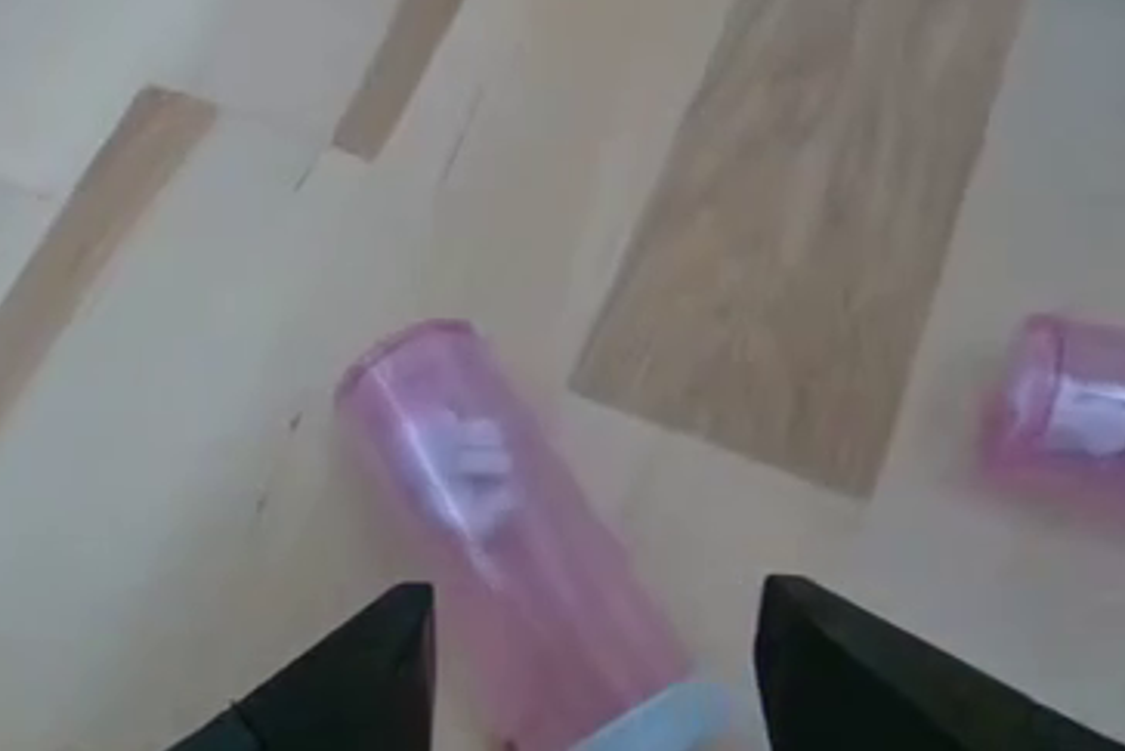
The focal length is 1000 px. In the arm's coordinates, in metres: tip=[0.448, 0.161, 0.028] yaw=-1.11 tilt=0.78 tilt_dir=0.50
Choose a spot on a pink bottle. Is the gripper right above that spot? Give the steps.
Pink bottle: at (517, 570)
Going straight down, the gripper lands at: (597, 667)
Offset right in the image ≈ -0.010 m
Offset up in the image ≈ 0.013 m
Image right, in the arm's axes = (cos(yaw), sin(yaw)) = (cos(-1.11), sin(-1.11)) = (0.445, -0.896)
Image up, in the arm's axes = (-sin(yaw), cos(yaw)) = (0.896, 0.445)
Move = offset right × image right + offset up × image up = -0.010 × (0.445, -0.896) + 0.013 × (0.896, 0.445) = (0.007, 0.015) m
Goal = tip + move = (0.448, 0.161) + (0.007, 0.015) = (0.455, 0.176) m
Distance to move = √(0.007² + 0.015²) = 0.017 m
Lined up (within 0.02 m)? 0.017 < 0.02, so yes
